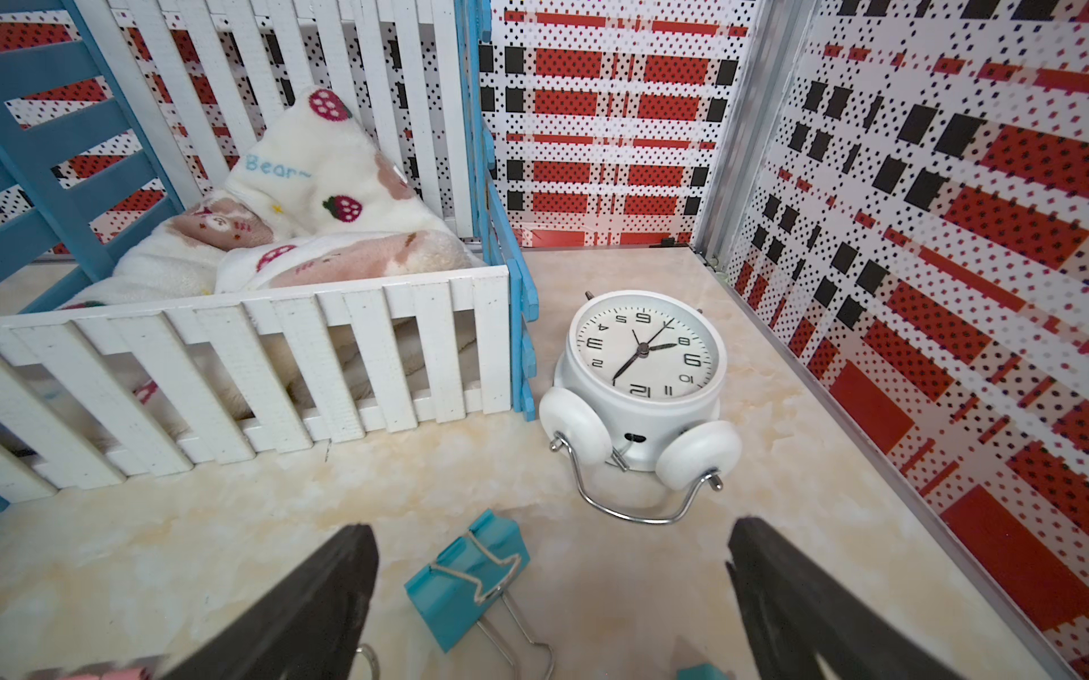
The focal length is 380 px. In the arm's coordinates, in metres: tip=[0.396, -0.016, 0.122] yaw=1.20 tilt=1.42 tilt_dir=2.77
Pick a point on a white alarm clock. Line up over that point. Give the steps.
White alarm clock: at (629, 404)
Where the gripper would land: below the image
Gap right in the image ≈ 0.046 m
Gap up in the image ≈ 0.106 m
Image right, in the arm's axes = (cos(yaw), sin(yaw)) = (cos(1.20), sin(1.20)) = (0.362, 0.932)
Image up, in the arm's axes = (-sin(yaw), cos(yaw)) = (-0.932, 0.362)
Move = gap right · image right + gap up · image up = 0.046 · (0.362, 0.932) + 0.106 · (-0.932, 0.362) = (-0.082, 0.081) m
Goal = tip + move = (0.396, -0.016) + (-0.082, 0.081) = (0.314, 0.065) m
Length of the move = √((-0.082)² + 0.081²) = 0.115 m
Lined up before moving (within 0.02 m)? 0.115 ≥ 0.02, so no
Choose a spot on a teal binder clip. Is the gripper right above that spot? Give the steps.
Teal binder clip: at (474, 570)
Where the gripper would land: below the image
Gap right in the image ≈ -0.031 m
Gap up in the image ≈ 0.034 m
Image right, in the arm's axes = (cos(yaw), sin(yaw)) = (cos(1.20), sin(1.20)) = (0.362, 0.932)
Image up, in the arm's axes = (-sin(yaw), cos(yaw)) = (-0.932, 0.362)
Move = gap right · image right + gap up · image up = -0.031 · (0.362, 0.932) + 0.034 · (-0.932, 0.362) = (-0.043, -0.017) m
Goal = tip + move = (0.396, -0.016) + (-0.043, -0.017) = (0.353, -0.033) m
Length of the move = √((-0.043)² + (-0.017)²) = 0.046 m
Lined up (within 0.02 m)? 0.046 ≥ 0.02, so no
